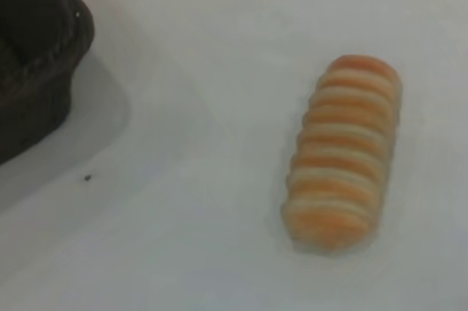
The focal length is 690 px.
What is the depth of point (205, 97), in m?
0.52
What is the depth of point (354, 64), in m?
0.49
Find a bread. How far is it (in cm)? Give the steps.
Position in the image: (339, 169)
Opposite edges: (296, 142), (389, 162)
Size in the image = √((389 - 296)² + (162 - 142)²) = 95 px
Real size ≈ 6.3 cm
Distance = focal length · real size / size in the image = 690 · 6.3 / 95 = 45.8 cm
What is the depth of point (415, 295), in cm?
43.6
